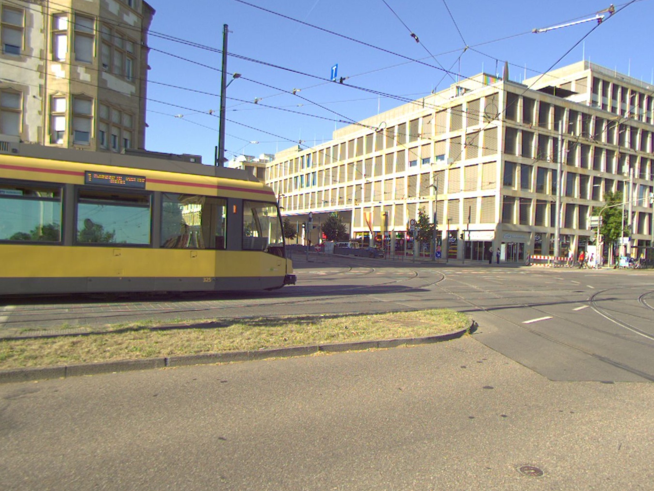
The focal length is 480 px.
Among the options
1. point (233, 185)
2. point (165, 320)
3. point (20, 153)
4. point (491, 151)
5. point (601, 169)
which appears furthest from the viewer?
point (601, 169)

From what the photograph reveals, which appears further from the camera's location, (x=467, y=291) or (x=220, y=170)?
(x=467, y=291)

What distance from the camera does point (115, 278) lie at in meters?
10.8

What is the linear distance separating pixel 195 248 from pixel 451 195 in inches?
2022

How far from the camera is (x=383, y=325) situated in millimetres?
7890

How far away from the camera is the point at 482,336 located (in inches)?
311

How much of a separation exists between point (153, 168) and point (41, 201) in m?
3.21

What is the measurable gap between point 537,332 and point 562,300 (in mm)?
5872

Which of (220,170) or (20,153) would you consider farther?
(220,170)

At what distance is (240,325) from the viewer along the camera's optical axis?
741 cm

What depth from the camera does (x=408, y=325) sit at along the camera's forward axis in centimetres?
799

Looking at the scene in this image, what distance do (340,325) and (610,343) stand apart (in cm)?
428

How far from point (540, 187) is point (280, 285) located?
50714 millimetres

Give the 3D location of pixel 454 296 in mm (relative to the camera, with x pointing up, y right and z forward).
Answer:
(-1426, 3730, 13881)

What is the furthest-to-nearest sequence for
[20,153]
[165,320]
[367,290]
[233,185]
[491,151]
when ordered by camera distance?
1. [491,151]
2. [367,290]
3. [233,185]
4. [20,153]
5. [165,320]

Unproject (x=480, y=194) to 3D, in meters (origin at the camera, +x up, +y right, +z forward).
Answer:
(5.73, 17.74, 55.02)

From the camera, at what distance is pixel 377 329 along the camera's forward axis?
7590mm

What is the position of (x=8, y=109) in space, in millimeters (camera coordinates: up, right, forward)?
(5949, -14474, 21975)

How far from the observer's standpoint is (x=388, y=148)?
2760 inches

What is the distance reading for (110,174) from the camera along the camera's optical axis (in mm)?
10775

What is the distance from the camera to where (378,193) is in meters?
72.0

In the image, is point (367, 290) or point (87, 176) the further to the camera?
point (367, 290)

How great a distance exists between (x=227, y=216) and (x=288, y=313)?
656 cm
